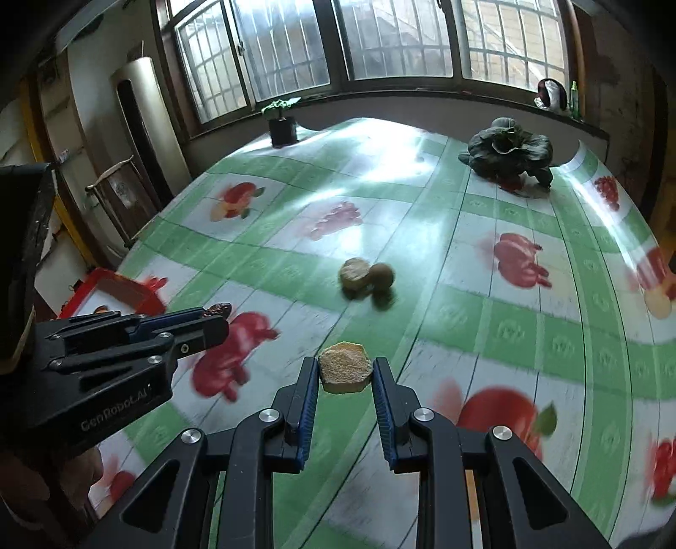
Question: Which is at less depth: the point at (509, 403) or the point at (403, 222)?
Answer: The point at (509, 403)

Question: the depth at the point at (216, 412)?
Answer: 0.163 m

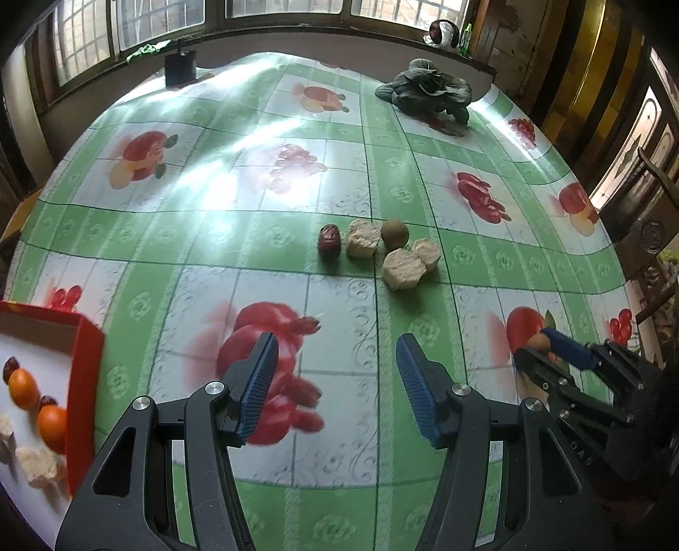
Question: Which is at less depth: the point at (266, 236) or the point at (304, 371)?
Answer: The point at (304, 371)

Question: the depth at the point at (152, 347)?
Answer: 0.137 m

